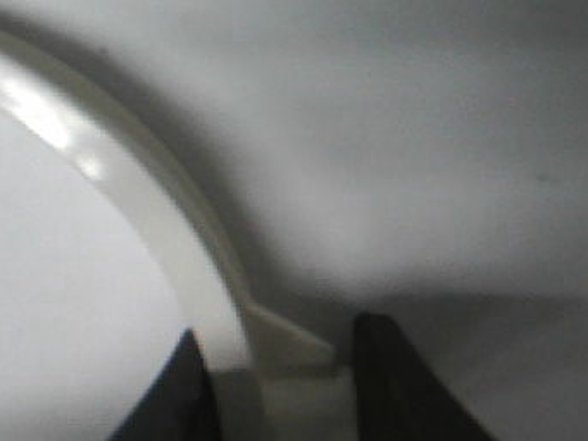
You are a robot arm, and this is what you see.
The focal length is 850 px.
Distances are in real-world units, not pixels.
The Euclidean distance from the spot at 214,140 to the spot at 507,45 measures 46 millimetres.
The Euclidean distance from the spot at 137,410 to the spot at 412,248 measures 55 millimetres.
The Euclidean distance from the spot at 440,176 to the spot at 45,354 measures 65 millimetres.
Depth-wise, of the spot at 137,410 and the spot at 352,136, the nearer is the spot at 137,410.
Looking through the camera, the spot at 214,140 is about 126 millimetres away.
